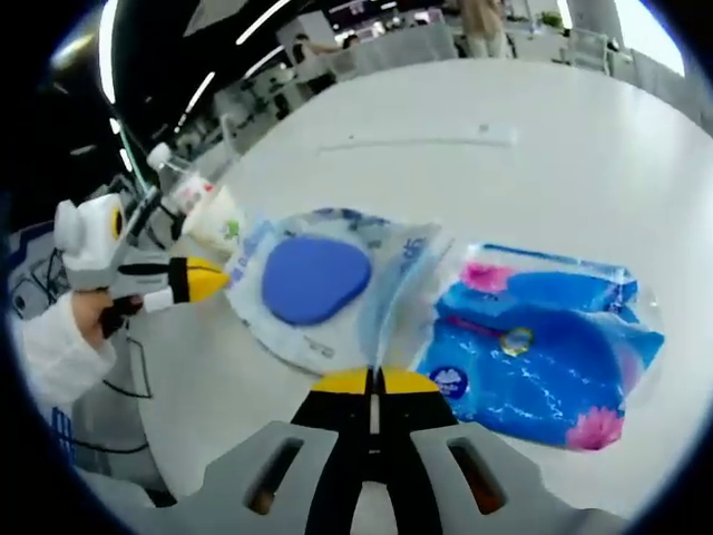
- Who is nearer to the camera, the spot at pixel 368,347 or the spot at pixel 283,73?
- the spot at pixel 368,347
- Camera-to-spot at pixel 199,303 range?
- approx. 0.25 meters
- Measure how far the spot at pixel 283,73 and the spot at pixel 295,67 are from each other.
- approx. 1.17 meters
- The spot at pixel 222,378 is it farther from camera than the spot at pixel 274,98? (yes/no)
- no
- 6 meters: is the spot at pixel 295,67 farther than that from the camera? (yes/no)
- no
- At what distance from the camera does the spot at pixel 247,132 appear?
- approx. 3.69 meters
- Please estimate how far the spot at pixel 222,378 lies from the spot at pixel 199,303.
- approx. 0.13 meters
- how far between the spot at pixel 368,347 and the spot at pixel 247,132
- approx. 4.99 meters
